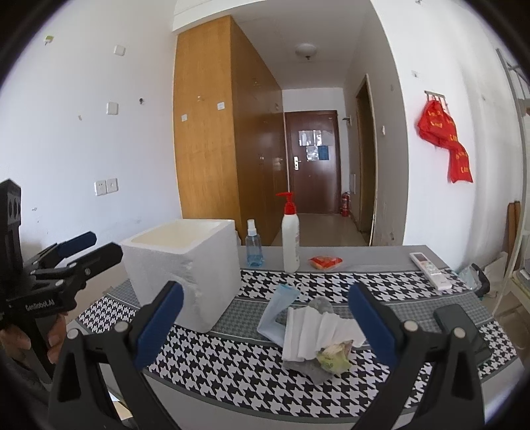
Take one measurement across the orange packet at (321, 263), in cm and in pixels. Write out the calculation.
Physical size: about 8.2 cm
Edges: (309, 263), (341, 263)
Apparent size = 341 - 309 = 32 px
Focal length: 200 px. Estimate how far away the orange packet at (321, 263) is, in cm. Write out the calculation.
Depth = focal length * physical size / apparent size = 200 * 8.2 / 32 = 51.2 cm
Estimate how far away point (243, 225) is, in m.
1.697
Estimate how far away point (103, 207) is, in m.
0.958
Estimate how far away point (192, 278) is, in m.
0.281
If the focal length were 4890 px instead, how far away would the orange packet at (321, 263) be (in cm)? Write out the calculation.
Depth = focal length * physical size / apparent size = 4890 * 8.2 / 32 = 1253.1 cm
